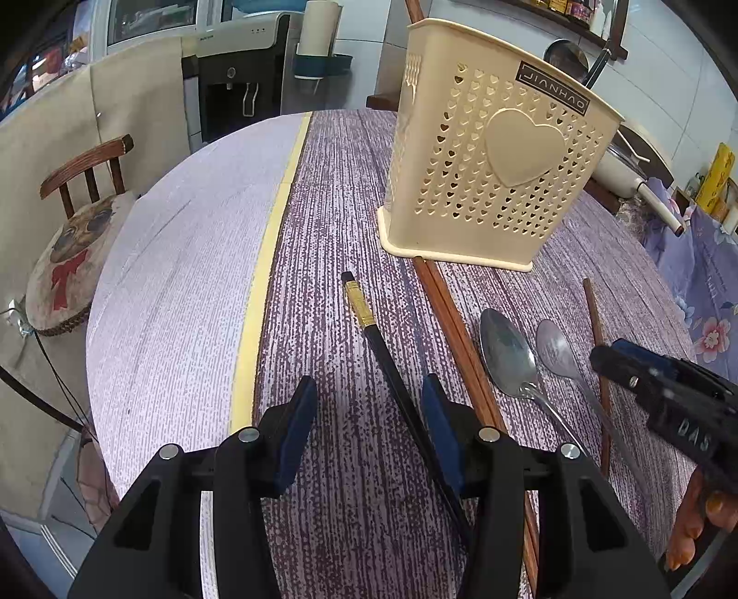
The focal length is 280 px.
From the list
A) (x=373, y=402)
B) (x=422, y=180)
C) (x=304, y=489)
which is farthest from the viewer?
(x=422, y=180)

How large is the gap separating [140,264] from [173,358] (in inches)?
3.63

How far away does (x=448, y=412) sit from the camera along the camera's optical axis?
0.086 m

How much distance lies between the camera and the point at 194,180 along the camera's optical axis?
0.228m

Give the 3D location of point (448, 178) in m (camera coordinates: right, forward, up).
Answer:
(0.045, 0.147, 0.076)

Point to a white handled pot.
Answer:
[618,175]

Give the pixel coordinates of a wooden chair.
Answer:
(87,175)

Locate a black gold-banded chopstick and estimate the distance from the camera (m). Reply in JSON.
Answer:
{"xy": [369, 317], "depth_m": 0.155}

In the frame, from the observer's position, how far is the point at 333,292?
6.52 inches

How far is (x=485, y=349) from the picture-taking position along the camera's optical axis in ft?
0.482

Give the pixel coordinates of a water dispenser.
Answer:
(240,83)

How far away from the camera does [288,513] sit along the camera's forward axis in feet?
0.297

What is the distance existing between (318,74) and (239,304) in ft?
2.252

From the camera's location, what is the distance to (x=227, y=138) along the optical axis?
0.305 meters

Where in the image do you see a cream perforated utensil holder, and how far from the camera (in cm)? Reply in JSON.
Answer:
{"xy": [493, 156], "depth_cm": 13.1}

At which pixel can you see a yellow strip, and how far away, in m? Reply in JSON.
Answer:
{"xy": [272, 221], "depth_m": 0.199}

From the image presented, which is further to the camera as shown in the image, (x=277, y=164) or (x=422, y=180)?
(x=277, y=164)

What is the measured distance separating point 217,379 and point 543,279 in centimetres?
24.8

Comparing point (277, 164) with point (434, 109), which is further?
point (277, 164)

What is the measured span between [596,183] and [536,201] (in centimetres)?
71.1

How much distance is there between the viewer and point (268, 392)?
0.123 m

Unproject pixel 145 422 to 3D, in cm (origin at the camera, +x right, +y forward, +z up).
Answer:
(-11.0, 9.8, -5.5)

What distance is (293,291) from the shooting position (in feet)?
0.529
